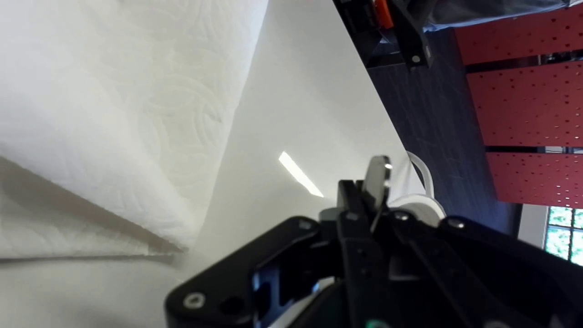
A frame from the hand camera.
Query: For this image, determine the depth of the spot at (271,222).
[A] 12 centimeters
[B] 6 centimeters
[C] 53 centimeters
[D] 25 centimeters
Result: D
Query: Can you tell how much farther the camera is from the spot at (484,212) than from the spot at (534,78)?
[A] 53 centimeters
[B] 25 centimeters
[C] 116 centimeters
[D] 11 centimeters
Result: C
Query: From the camera's point of view, which is nearer: the spot at (40,280) or the spot at (324,294)?
[A] the spot at (40,280)
[B] the spot at (324,294)
Result: B
Query: how far away is the spot at (489,110) from the camera in this shot
[A] 388 centimeters
[B] 221 centimeters
Result: A
Query: Please report the distance between the lens and the spot at (506,74).
[A] 344 centimeters
[B] 685 centimeters
[C] 2714 centimeters
[D] 1364 centimeters
Result: A
